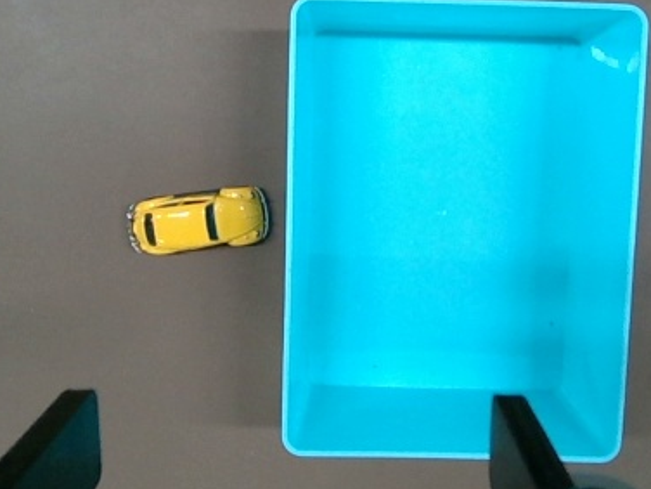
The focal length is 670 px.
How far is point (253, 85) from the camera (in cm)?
55.3
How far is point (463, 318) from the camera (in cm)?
56.4
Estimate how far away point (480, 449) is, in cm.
47.6
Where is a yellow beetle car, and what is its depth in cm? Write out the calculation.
Position in the image: (186, 222)
Edge pixels: (129, 228), (267, 213)
Size in pixels = √((267 − 129)² + (228 − 213)²) = 139 px
Actual size ≈ 11.2 cm
Distance from the camera = focal length × actual size / size in pixels = 670 × 11.2 / 139 = 54.0 cm
